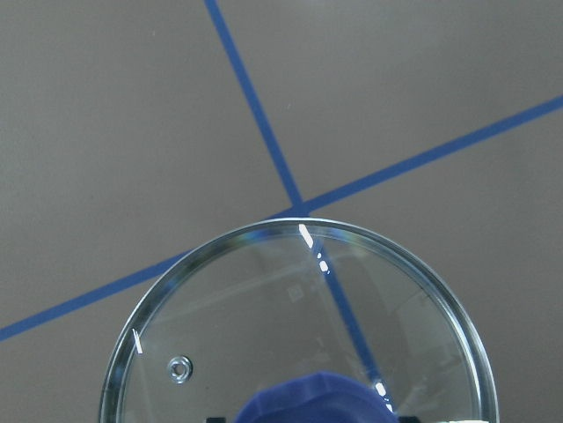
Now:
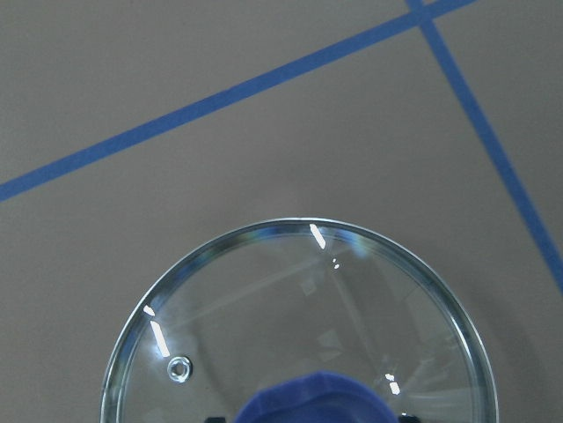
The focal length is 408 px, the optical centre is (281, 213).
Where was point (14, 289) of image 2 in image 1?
[2, 409]
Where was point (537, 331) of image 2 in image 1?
out of view
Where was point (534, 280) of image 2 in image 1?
out of view
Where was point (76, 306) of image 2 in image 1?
out of view
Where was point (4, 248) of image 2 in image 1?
out of view
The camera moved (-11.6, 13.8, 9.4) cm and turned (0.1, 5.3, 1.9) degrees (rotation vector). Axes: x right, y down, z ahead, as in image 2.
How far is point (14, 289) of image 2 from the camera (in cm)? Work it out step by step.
Match in image 1: (2, 409)
Lens distortion: small
Without the rotation = (2, 409) rotated by (-0.1, -5.3, -1.9) degrees = (-50, 434)
Disparity in y = 434 - 289 = 145 px
Pixels from centre = 434 - 213 = 221 px
Depth = (focal length × move down - pixels from centre × move ahead) / disparity = (408 × 13.8 - 221 × 9.4) / 145 = (5630.4 - 2077.4) / 145 = 3553 / 145 = 24.5 cm
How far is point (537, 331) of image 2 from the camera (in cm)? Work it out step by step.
Match in image 1: out of view, so can't triangulate
Depth by eye ≈ 24.0 cm
